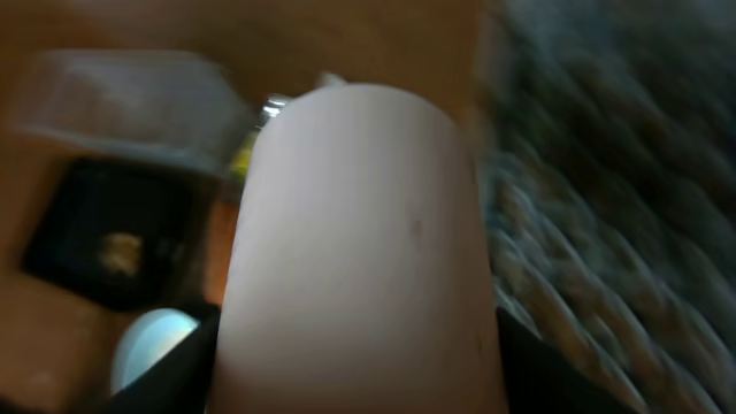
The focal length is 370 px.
Of the spot at x=89, y=362 and the spot at x=616, y=89, the camera is closer to the spot at x=616, y=89.
Of the spot at x=621, y=117 and the spot at x=444, y=338, the camera is closer to the spot at x=444, y=338.
Of the spot at x=409, y=303 and the spot at x=160, y=67, the camera is closer to the spot at x=409, y=303.
The spot at x=323, y=168 has a depth from the camera of 8.4 centimetres.
Measured point to point, the spot at x=323, y=168 and the spot at x=621, y=117 are 39.2 centimetres apart.
The Euclidean distance from the spot at x=409, y=303 to the spot at x=616, y=89 measures 41.2 centimetres.
